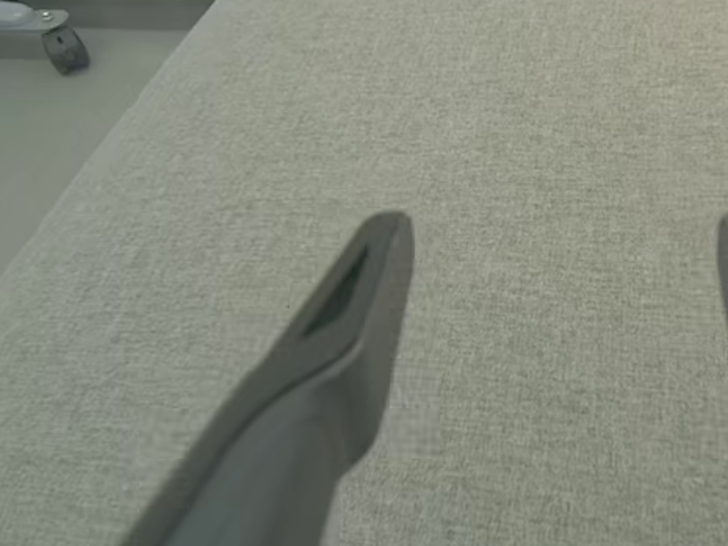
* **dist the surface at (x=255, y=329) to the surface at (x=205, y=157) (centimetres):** 9
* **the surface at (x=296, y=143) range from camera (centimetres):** 30
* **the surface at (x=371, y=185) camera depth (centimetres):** 27
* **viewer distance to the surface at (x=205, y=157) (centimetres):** 31
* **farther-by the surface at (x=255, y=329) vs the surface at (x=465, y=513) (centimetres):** 5
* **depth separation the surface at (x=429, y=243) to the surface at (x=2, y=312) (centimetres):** 6
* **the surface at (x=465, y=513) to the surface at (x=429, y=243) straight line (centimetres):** 8
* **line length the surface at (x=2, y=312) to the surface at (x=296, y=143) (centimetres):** 12
